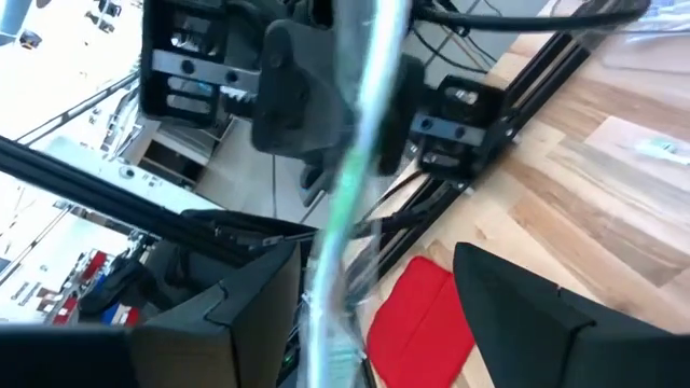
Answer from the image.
### Quick one: depth of the toothbrush at [361, 119]? Use a full sentence.
In this image, the depth of the toothbrush at [361, 119] is roughly 4.0 inches.

### Which has the lower depth value, the spot at [449, 177] or the spot at [71, 286]? Use a full sentence.
Of the spot at [449, 177] and the spot at [71, 286], the shallower in depth is the spot at [449, 177].

### How far back from the lens is the spot at [536, 291]? Tell me briefly.
The spot at [536, 291] sits 2.8 inches from the camera.

### Along the viewing direction, how far away is the spot at [629, 38]? Use a full sentence.
Relative to the camera, the spot at [629, 38] sits at a depth of 18.3 inches.

### How far away from the viewer does the spot at [567, 50] sit? Use a full sentence.
The camera's distance to the spot at [567, 50] comes out to 20.9 inches.

### Say the depth of the spot at [473, 223]. Use a full sentence.
The range from the camera to the spot at [473, 223] is 21.1 inches.

### The spot at [94, 137] — depth? Use a full sentence.
Along the camera's viewing axis, the spot at [94, 137] is 157.1 inches out.

### Quick check: how far is the spot at [629, 38] from the toothbrush at [361, 119]? Use a full sentence.
The real-world distance between the spot at [629, 38] and the toothbrush at [361, 119] is approximately 21.9 inches.

